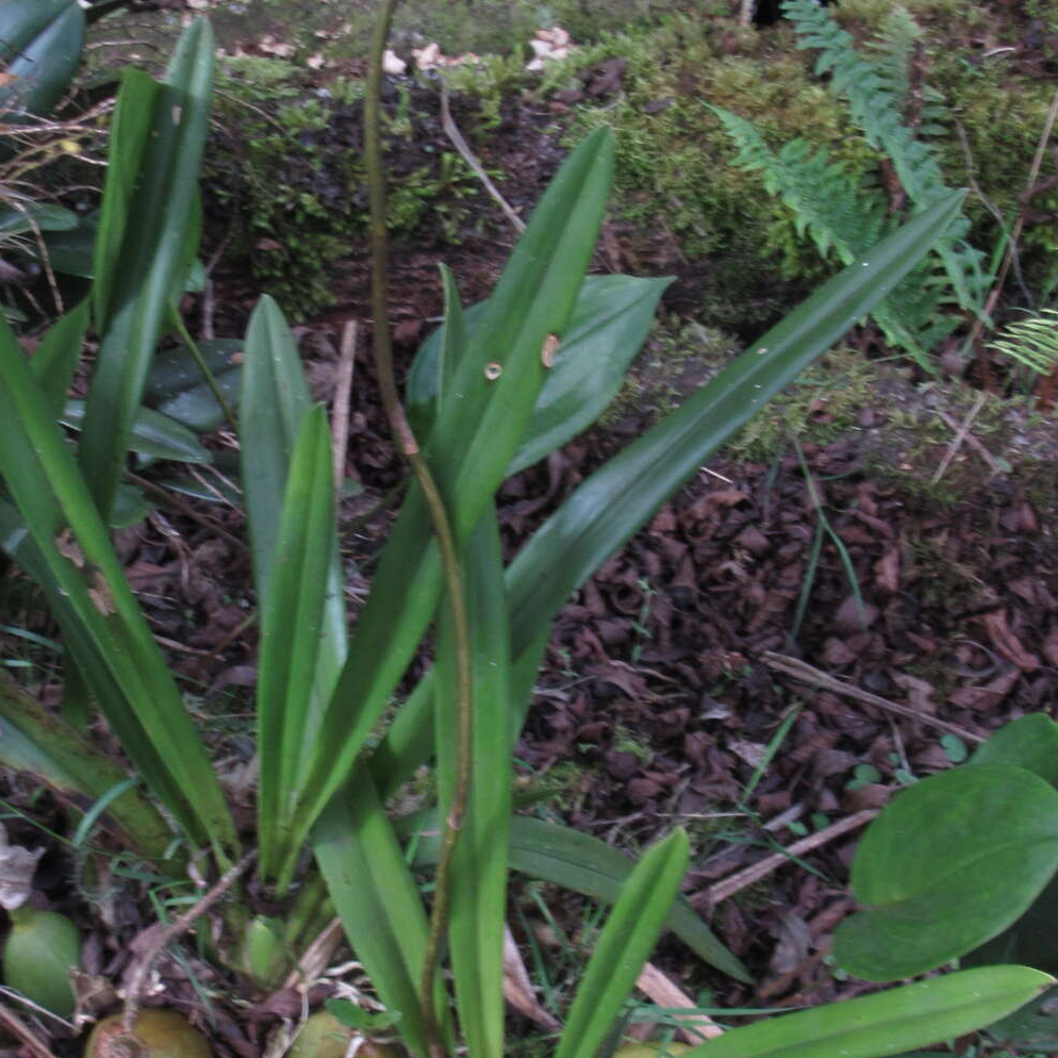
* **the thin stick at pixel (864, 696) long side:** 0.6 ft
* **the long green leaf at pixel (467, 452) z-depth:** 3.0 ft
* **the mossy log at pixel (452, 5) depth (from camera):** 5.2 ft
